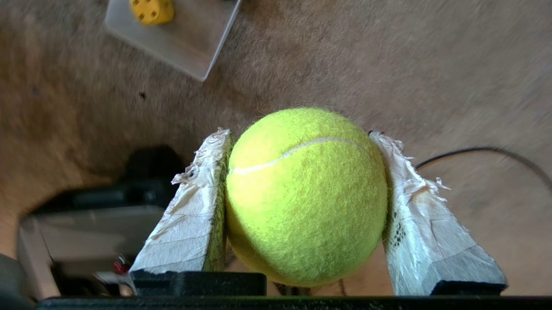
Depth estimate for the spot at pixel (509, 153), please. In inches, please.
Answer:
23.2 inches
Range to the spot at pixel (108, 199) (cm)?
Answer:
42.5 centimetres
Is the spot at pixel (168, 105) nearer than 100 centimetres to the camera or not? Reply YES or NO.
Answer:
YES
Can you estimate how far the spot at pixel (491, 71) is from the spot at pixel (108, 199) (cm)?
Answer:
69.9 centimetres
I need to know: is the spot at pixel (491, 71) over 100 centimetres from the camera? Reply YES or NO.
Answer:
NO
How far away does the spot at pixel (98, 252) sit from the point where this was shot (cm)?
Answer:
45.8 centimetres
